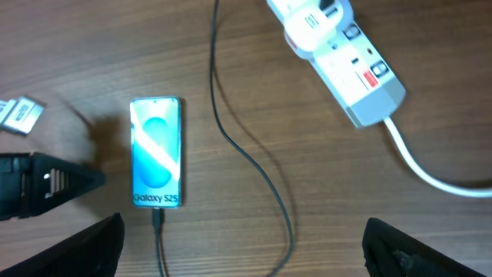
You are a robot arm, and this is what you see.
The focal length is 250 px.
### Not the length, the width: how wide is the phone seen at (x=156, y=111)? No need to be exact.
About 7 centimetres

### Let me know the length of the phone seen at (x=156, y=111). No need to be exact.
About 14 centimetres

